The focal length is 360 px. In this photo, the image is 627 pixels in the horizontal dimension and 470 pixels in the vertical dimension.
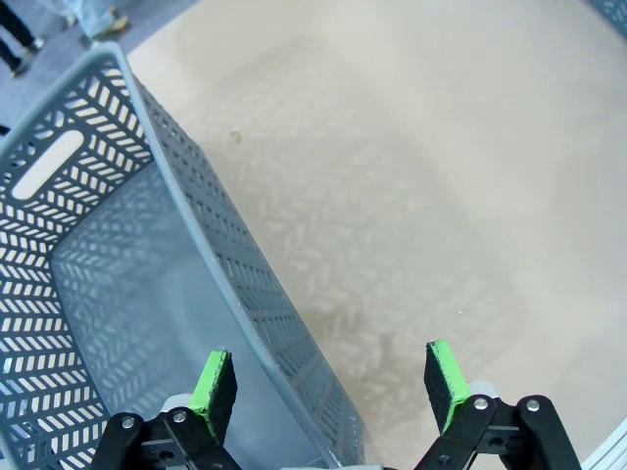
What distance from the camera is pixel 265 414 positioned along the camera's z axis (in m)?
0.24

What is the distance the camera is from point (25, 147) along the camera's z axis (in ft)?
0.61

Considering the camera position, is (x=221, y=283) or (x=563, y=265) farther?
(x=563, y=265)

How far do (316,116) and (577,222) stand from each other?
0.746 feet

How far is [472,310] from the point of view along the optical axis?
0.760 feet

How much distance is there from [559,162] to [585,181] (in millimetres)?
29

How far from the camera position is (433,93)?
26.1 centimetres

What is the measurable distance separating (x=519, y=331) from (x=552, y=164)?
13.4cm

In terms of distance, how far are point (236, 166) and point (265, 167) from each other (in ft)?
0.08

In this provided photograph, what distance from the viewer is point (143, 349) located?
0.26m

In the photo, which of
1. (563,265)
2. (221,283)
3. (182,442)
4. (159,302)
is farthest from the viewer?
(159,302)

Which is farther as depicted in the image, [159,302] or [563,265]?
[159,302]

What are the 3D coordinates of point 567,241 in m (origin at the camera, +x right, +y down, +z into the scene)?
(0.195, 0.003, 0.225)

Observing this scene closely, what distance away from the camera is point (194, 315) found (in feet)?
0.85

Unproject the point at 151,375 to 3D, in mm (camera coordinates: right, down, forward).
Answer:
(-134, 114, 258)

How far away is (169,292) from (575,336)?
1.054ft

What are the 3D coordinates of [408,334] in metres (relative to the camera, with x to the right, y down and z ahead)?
(0.066, 0.068, 0.237)

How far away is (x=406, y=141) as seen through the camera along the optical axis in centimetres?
25.9

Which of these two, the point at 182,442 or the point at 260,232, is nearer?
the point at 182,442

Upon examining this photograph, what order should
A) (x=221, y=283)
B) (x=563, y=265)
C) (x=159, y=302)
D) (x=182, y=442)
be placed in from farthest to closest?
1. (x=159, y=302)
2. (x=563, y=265)
3. (x=221, y=283)
4. (x=182, y=442)

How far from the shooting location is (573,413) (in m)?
0.20

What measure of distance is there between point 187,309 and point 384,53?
26.7 cm

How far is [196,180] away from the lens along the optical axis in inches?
7.32
